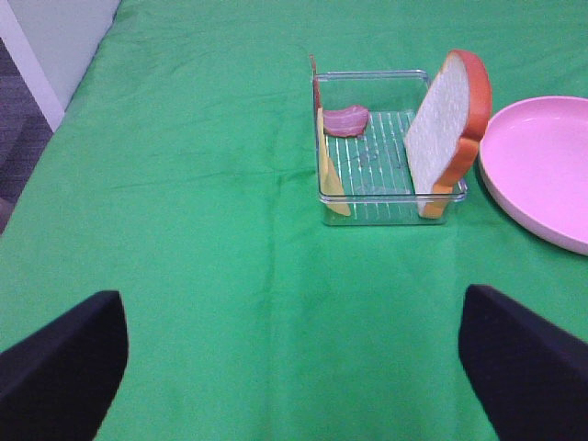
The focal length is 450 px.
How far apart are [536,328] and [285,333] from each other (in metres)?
0.299

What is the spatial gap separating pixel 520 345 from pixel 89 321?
91mm

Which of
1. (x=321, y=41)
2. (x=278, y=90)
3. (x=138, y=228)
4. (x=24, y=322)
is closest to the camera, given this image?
(x=24, y=322)

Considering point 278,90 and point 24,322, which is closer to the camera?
point 24,322

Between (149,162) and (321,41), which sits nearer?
(149,162)

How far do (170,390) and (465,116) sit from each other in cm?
31.5

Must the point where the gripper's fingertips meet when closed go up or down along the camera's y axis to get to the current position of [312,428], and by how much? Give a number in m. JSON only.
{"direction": "down", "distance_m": 0.133}

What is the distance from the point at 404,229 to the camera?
1.444 ft

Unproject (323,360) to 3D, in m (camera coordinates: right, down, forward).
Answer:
(0.025, 0.127, 0.361)

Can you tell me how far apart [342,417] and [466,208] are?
0.780 ft

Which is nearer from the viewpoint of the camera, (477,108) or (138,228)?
(477,108)

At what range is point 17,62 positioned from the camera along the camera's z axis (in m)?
0.543

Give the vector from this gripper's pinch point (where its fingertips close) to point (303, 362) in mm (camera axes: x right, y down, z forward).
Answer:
(9, 96, 239)

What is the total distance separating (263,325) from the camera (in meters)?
0.380

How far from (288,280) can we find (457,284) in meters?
0.148

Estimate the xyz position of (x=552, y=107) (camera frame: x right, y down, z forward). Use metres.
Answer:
(0.293, -0.104, 0.515)

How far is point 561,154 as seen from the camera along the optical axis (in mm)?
495

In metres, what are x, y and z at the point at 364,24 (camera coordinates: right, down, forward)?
(0.108, -0.264, 0.685)

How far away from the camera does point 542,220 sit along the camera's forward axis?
1.442ft

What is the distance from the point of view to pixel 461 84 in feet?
1.244

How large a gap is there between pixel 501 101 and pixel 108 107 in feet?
1.590

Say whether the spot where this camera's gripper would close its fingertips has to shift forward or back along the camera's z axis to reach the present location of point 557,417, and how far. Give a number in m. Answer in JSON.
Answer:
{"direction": "back", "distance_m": 0.039}

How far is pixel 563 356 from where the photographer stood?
8.3 cm

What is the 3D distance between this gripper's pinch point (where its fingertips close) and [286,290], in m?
0.284

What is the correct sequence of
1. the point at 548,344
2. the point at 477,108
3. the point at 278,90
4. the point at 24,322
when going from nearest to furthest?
the point at 548,344
the point at 477,108
the point at 24,322
the point at 278,90

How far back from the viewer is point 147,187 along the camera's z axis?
1.577 ft

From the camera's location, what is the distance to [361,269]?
16.23 inches
